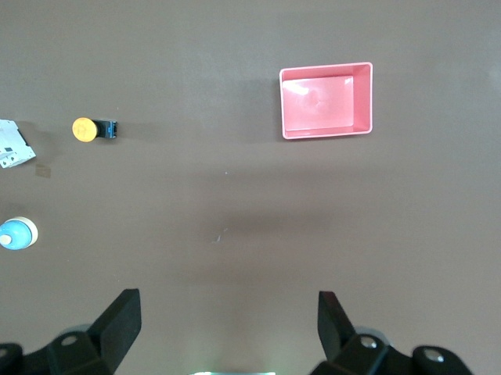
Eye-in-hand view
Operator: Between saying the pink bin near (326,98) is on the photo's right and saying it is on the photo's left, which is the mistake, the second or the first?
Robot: the second
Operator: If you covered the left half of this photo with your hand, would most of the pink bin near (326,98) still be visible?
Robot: yes
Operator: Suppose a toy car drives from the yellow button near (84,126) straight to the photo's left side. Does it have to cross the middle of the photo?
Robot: no
